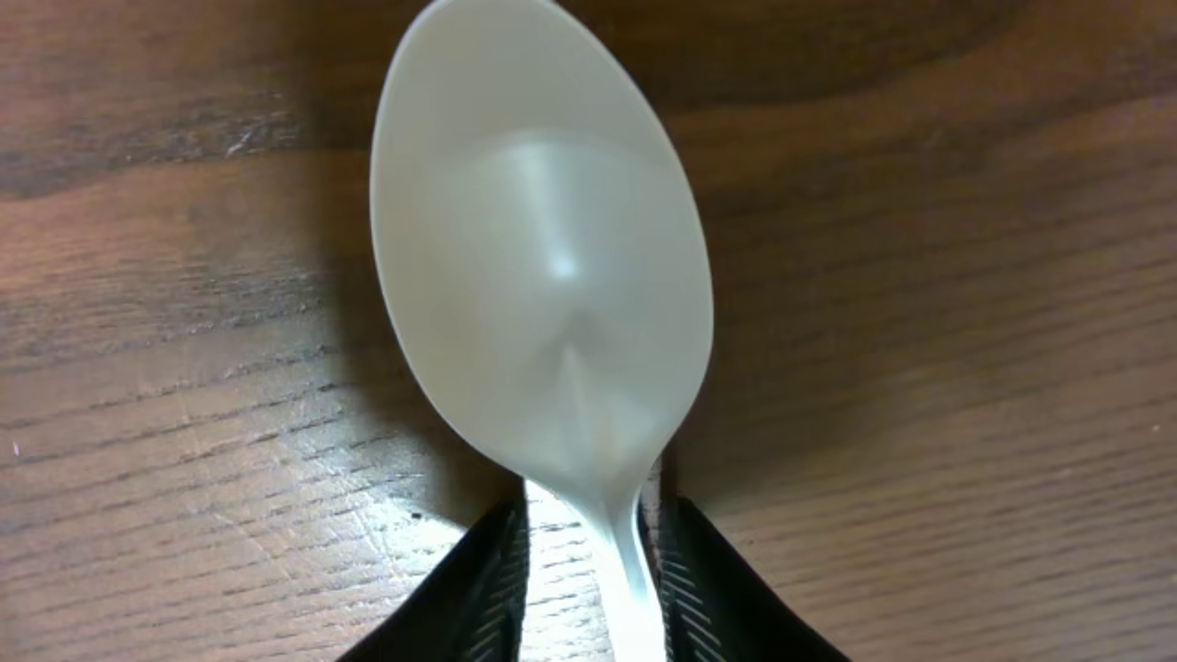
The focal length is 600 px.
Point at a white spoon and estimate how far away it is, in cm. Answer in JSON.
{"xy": [537, 236], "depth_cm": 7.5}
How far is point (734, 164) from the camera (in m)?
0.08
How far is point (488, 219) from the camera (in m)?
0.07
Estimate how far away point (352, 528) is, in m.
0.10
